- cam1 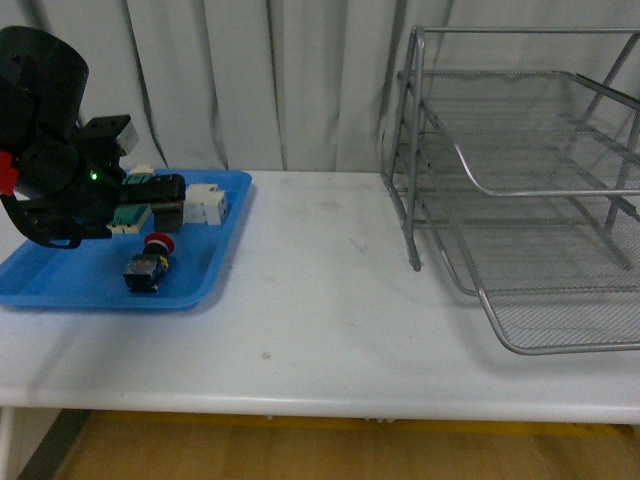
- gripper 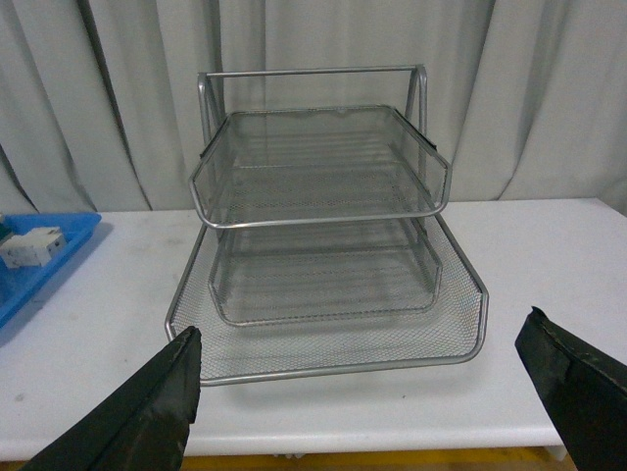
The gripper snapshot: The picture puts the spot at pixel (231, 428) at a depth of 36.9cm.
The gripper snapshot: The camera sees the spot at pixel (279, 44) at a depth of 59.8cm.
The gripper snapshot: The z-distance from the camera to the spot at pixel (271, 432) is 36.5cm.
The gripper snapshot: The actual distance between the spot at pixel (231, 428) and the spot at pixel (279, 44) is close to 53.3cm.
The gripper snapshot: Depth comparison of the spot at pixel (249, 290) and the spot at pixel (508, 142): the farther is the spot at pixel (508, 142).
